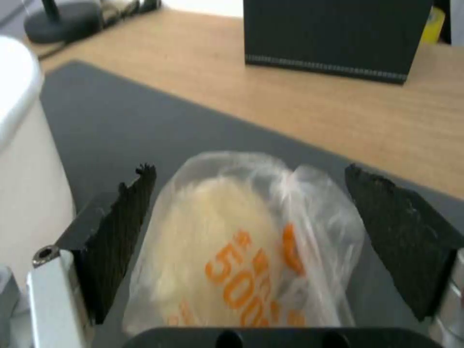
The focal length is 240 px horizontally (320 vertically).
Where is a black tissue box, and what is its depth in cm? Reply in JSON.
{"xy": [333, 34], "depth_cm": 27.6}
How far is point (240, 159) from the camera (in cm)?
21.1
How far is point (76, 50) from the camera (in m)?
0.42
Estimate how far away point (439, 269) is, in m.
0.07
